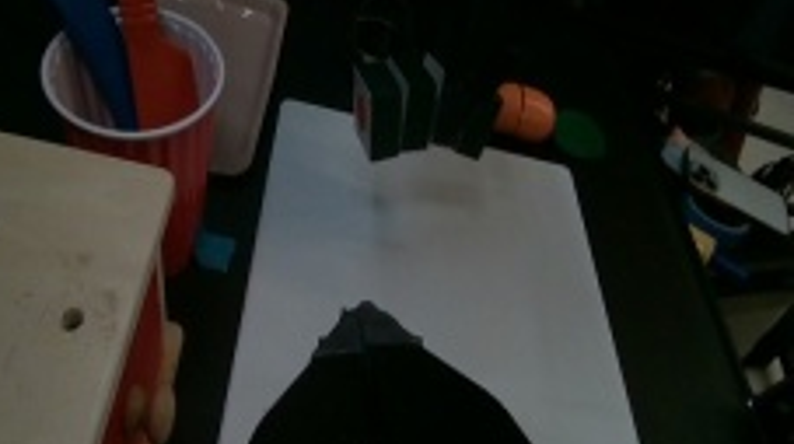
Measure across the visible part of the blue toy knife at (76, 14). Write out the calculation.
Actual size ≈ 2.3 cm
Edges: (63, 23), (102, 0)
Size in pixels = √((102 − 63)² + (23 − 0)²) = 45 px
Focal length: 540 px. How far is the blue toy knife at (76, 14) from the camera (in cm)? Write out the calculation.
Depth = focal length × actual size / size in pixels = 540 × 2.3 / 45 = 27.6 cm
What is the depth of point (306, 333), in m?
0.339
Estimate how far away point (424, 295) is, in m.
0.371
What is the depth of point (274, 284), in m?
0.358
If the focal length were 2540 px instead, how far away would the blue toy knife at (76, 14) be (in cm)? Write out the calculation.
Depth = focal length × actual size / size in pixels = 2540 × 2.3 / 45 = 129.8 cm
